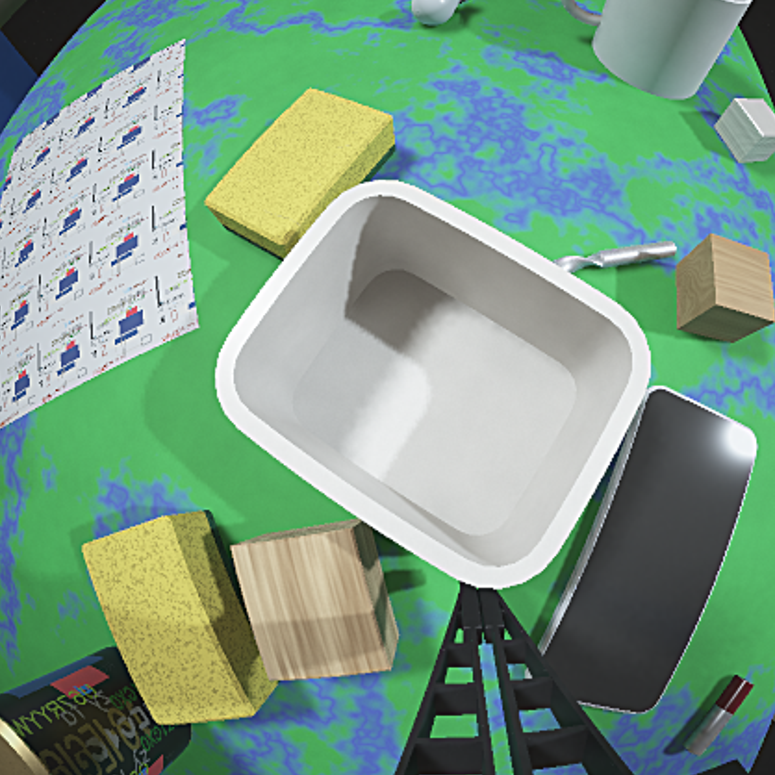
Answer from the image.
Q: Say whether the sponge located at (180,620) is left of the gripper. Answer yes or no.
A: Yes
Q: Say whether the phone is left of the gripper. Answer yes or no.
A: No
Q: Say whether the block located at (724,290) is left of the gripper. Answer yes or no.
A: No
Q: Say whether the bin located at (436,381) is left of the gripper. Answer yes or no.
A: Yes
Q: Say whether the drill bit is left of the gripper. Answer yes or no.
A: No
Q: Say whether the block located at (317,601) is left of the gripper. Answer yes or no.
A: Yes
Q: How far forward, along the gripper's axis, is the drill bit from the tips of the jaws (cm)?
A: 4.6
Q: How far are the tips of the gripper jaws from the can (cm)?
A: 18.1
